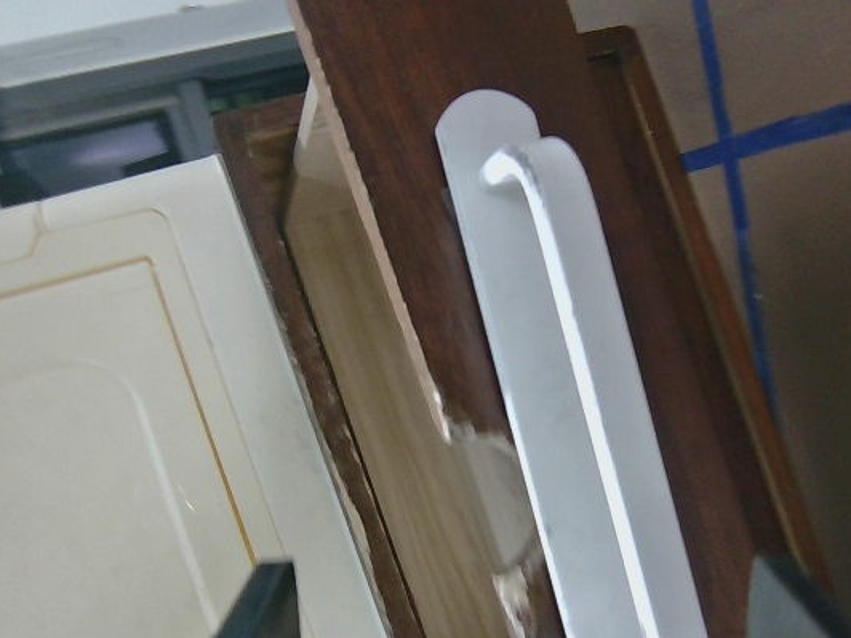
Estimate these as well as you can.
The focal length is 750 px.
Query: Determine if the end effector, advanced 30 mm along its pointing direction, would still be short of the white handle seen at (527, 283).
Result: No.
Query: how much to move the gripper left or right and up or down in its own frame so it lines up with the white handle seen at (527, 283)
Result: Right 1 mm, up 58 mm.
